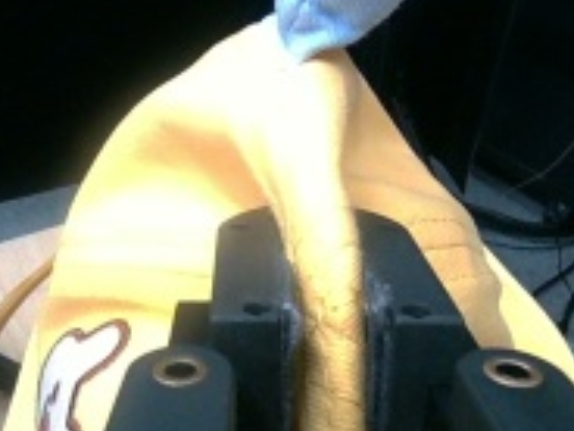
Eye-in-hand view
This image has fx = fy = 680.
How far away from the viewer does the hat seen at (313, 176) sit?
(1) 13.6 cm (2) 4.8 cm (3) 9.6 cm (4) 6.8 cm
3

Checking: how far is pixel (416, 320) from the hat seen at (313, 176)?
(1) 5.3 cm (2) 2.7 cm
2

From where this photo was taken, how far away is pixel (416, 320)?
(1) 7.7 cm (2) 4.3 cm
1

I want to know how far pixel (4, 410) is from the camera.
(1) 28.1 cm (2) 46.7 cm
2

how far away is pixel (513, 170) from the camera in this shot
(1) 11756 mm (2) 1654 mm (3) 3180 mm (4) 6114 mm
2

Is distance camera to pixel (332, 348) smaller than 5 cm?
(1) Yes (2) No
2

